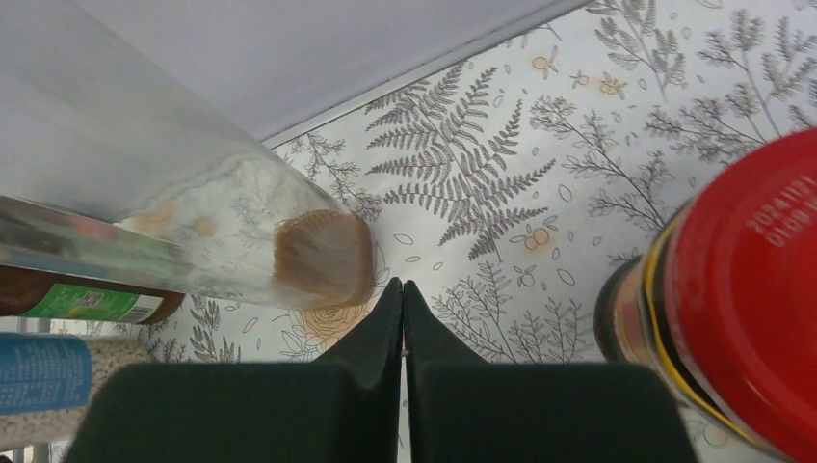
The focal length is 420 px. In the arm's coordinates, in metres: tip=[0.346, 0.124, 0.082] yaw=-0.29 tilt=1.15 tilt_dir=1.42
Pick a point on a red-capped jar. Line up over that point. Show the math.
Red-capped jar: at (707, 306)
Where the gripper would land: (449, 307)
Gap right in the picture ~ 0.076 m
Gap up in the picture ~ -0.013 m
Picture right, in the arm's axes = (cos(yaw), sin(yaw)) = (cos(-0.29), sin(-0.29)) = (0.958, -0.286)
Picture up, in the arm's axes = (-sin(yaw), cos(yaw)) = (0.286, 0.958)
Move = gap right * picture right + gap up * picture up = 0.076 * (0.958, -0.286) + (-0.013) * (0.286, 0.958) = (0.069, -0.034) m
New position = tip + move = (0.346, 0.124) + (0.069, -0.034) = (0.415, 0.090) m
Length of the move = sqrt(0.069**2 + (-0.034)**2) = 0.077 m
Already lined up (within 0.02 m)? 0.077 >= 0.02, so no
